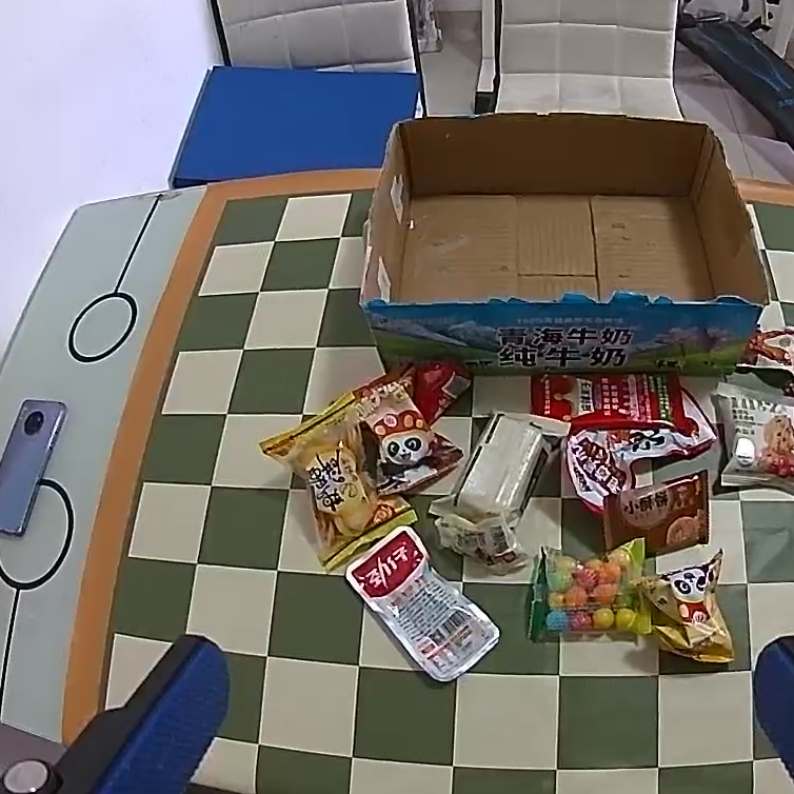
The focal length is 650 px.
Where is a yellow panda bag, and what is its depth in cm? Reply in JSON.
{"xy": [687, 602], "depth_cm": 46.3}
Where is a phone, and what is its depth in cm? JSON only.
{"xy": [25, 462], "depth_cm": 57.6}
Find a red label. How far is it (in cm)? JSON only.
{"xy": [390, 566], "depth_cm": 52.6}
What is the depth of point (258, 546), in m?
0.54
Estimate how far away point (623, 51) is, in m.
1.22
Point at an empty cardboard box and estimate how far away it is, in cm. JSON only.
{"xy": [556, 235], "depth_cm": 67.0}
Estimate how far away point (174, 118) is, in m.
0.99
